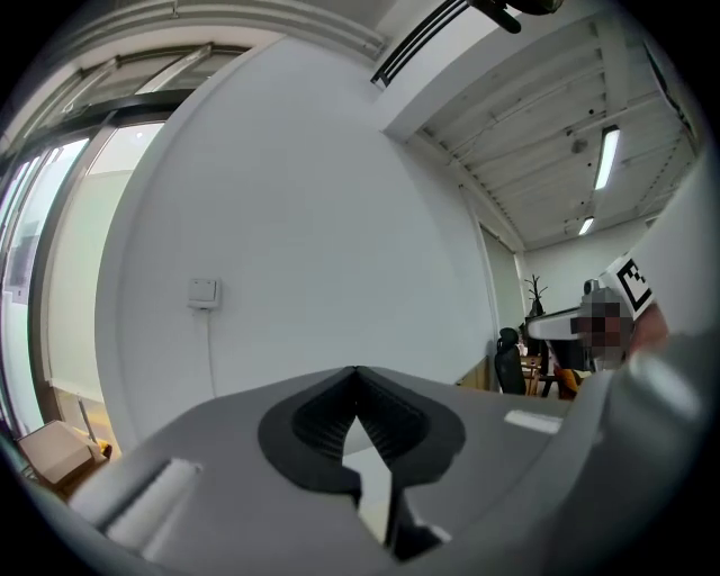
As the crow flies, point (449,304) to the small switch plate near (204,294) is 43 inches.
From the lens, the small switch plate near (204,294) is about 14 inches away.
Measured from the camera, point (241,170) is 17 inches away.
Measured from the camera, point (206,336) is 13 inches away.
Point (327,147) appears at a camera distance of 26 inches.
Point (241,170) and point (206,336) sit about 21 inches from each other.
